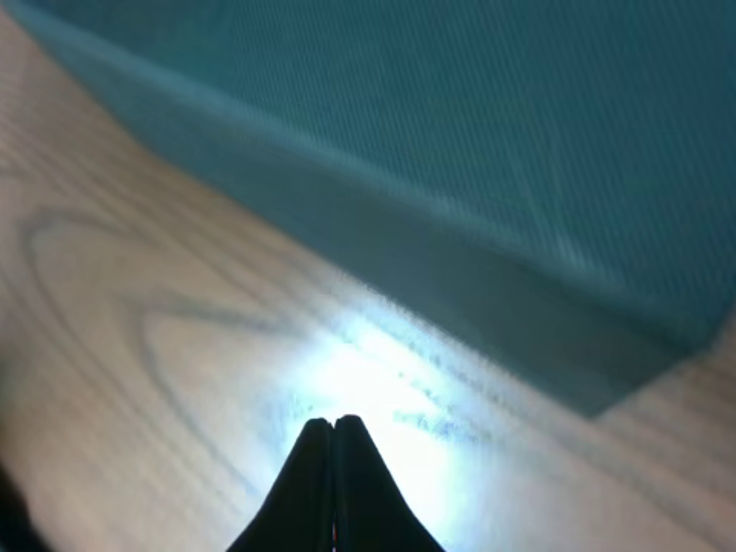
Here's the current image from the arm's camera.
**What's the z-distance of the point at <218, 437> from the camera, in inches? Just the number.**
8.7

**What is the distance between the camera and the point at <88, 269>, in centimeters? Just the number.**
26.1

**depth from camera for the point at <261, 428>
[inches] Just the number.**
8.2

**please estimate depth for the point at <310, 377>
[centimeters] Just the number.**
19.8

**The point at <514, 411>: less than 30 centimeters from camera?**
Yep

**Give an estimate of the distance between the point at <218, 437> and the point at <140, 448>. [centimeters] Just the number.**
5.6

